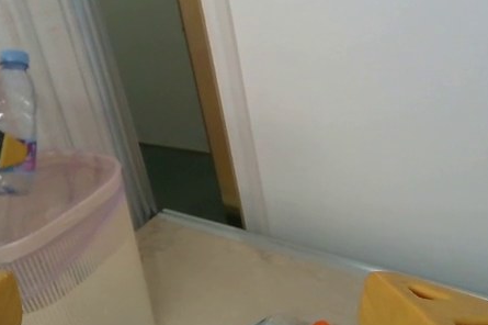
**Question:** If a hook dragged the blue-capped bottle at pixel (9, 105) horizontally until it reached the nearer side edge of the picture, would it move left or right?
Options: left | right
**Answer:** left

**Question:** Which way, right or left, should the robot turn its wrist to bring the cap at pixel (9, 56) to the middle of the picture?
Options: right | left
**Answer:** left

**Question:** If the gripper moves right in the camera's view, relative to the cap at pixel (9, 56) is it heading away from it or toward it?
Options: away from it | toward it
**Answer:** away from it

**Question:** In a top-to-bottom list of what's in the photo, would the cap at pixel (9, 56) be placed after the blue-capped bottle at pixel (9, 105)?
Options: no | yes
**Answer:** no

